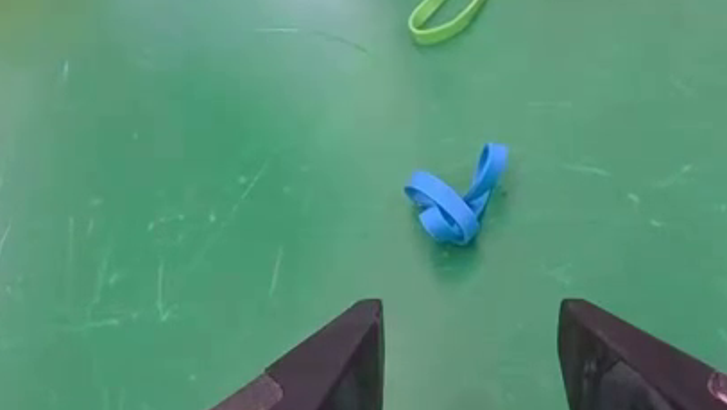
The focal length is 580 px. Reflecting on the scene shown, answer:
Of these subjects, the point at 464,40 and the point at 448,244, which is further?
the point at 464,40

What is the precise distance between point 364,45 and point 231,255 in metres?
0.114

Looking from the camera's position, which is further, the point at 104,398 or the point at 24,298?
the point at 24,298

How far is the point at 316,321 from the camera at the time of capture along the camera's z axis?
6.87 inches

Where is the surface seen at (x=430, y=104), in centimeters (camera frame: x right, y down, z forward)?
(2.6, -3.9, 22.5)

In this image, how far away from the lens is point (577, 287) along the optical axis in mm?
163

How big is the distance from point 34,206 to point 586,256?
7.98 inches

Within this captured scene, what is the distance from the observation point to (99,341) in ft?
0.612

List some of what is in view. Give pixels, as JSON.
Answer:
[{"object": "knotted blue rubber band", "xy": [455, 199]}]

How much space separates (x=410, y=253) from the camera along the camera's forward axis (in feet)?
0.599

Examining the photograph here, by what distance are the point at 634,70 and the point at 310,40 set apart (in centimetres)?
13.9

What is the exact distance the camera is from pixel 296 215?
202 mm

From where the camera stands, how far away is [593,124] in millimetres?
201

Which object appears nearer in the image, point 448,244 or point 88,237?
point 448,244

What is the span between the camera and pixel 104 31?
307mm

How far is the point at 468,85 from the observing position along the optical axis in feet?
0.747

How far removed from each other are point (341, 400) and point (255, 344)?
10.8 cm

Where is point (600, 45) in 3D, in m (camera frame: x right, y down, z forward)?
(0.096, -0.064, 0.227)
